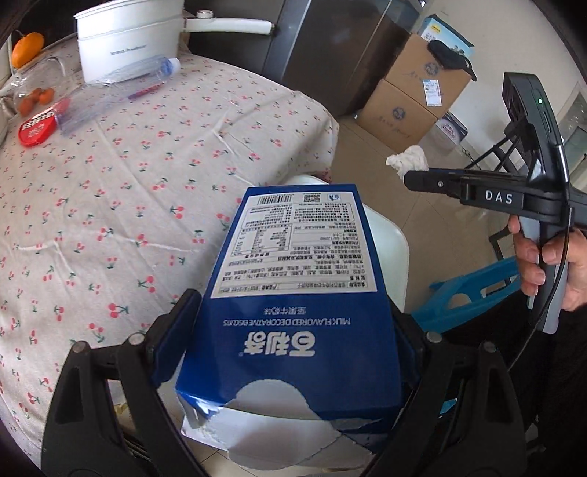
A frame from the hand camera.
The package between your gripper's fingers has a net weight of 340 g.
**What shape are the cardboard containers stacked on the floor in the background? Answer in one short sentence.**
They are rectangular boxes.

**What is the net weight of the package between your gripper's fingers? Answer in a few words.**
340 g

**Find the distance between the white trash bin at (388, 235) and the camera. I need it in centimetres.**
Depth: 34.7 centimetres.

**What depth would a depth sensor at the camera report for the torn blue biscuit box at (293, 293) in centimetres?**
It's about 9.7 centimetres away.

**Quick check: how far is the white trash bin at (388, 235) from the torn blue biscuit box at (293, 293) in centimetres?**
That's roughly 30.3 centimetres.

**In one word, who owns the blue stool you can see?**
Unknown

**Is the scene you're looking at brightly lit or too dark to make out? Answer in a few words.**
Brightly lit

